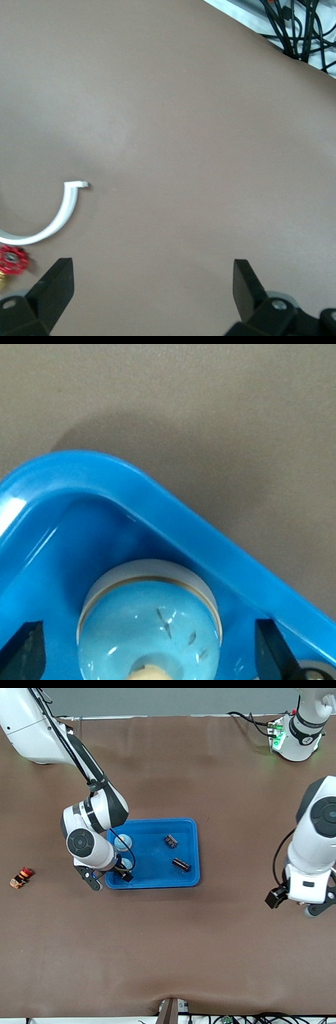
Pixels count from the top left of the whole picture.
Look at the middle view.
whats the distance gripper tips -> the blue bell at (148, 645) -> Around 4 centimeters, I'd say.
